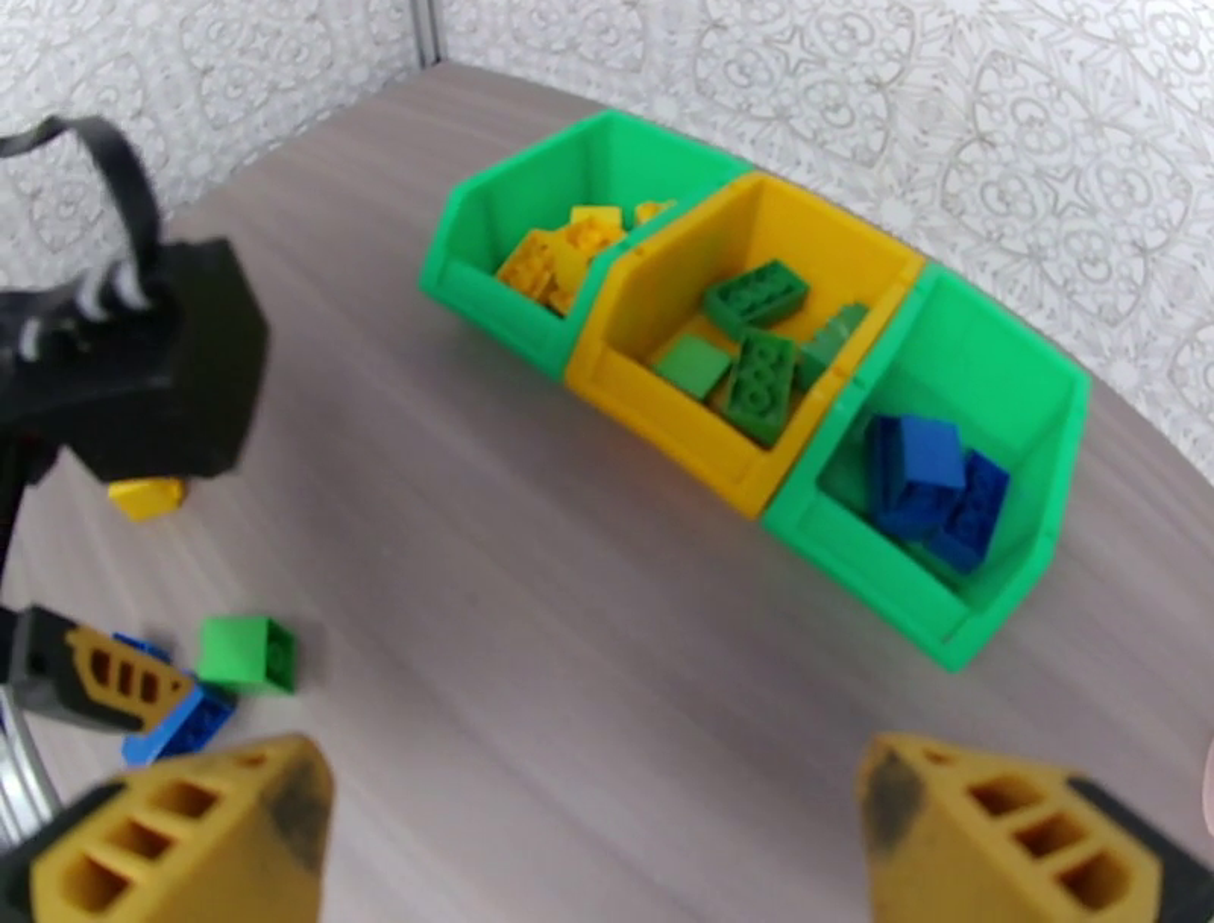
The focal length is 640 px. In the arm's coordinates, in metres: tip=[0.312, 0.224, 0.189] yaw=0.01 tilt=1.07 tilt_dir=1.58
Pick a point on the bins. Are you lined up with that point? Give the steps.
Bins: at (668, 433)
Going straight down, the gripper lands at: (613, 818)
Gap right in the image ≈ 0.028 m
Gap up in the image ≈ 0.170 m
Image right, in the arm's axes = (cos(yaw), sin(yaw)) = (cos(0.01), sin(0.01)) = (1.000, 0.010)
Image up, in the arm's axes = (-sin(yaw), cos(yaw)) = (-0.010, 1.000)
Move = gap right · image right + gap up · image up = 0.028 · (1.000, 0.010) + 0.170 · (-0.010, 1.000) = (0.026, 0.170) m
Goal = tip + move = (0.312, 0.224) + (0.026, 0.170) = (0.338, 0.394) m
Distance to move = √(0.026² + 0.170²) = 0.172 m
Lined up (within 0.02 m)? 0.172 ≥ 0.02, so no
